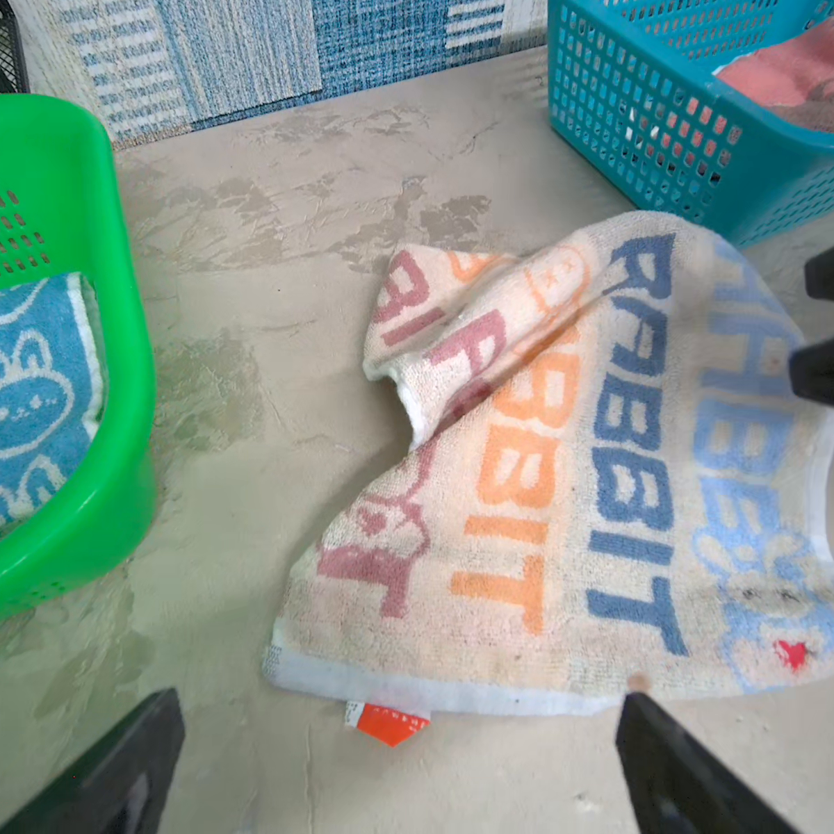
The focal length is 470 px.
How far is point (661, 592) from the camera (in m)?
0.214
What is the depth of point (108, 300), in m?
0.178
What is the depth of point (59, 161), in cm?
26.1
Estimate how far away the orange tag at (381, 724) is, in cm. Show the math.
Actual size ≈ 3.0 cm
Opposite edges: (344, 714), (415, 733)
Size in pixels = √((415 - 344)² + (733 - 714)²) = 73 px
Depth = focal length × actual size / size in pixels = 470 × 3.0 / 73 = 19.3 cm
